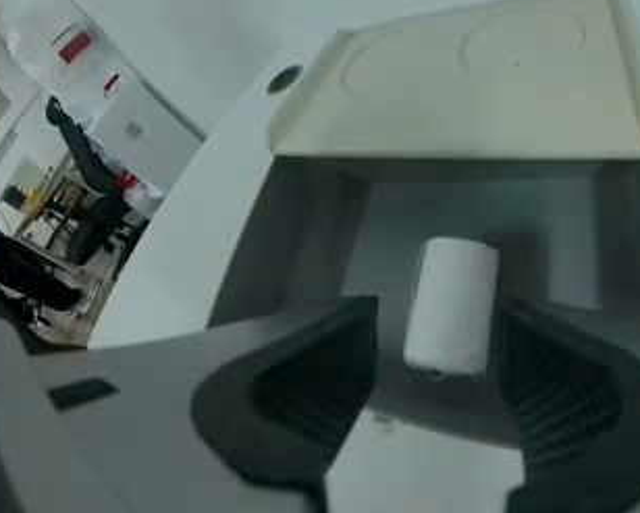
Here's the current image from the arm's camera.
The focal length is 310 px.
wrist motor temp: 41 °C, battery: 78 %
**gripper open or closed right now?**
Open

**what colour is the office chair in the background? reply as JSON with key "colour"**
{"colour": "black"}

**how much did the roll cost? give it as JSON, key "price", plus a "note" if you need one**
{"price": null, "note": "can't tell the price from a photo"}

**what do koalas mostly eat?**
Koalas mostly eat eucalyptus leaves.

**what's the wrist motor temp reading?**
41 °C

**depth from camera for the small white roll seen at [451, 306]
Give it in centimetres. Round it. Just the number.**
14

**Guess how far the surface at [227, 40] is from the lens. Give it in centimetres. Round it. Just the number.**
60

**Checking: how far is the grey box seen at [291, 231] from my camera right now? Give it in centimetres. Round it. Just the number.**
25

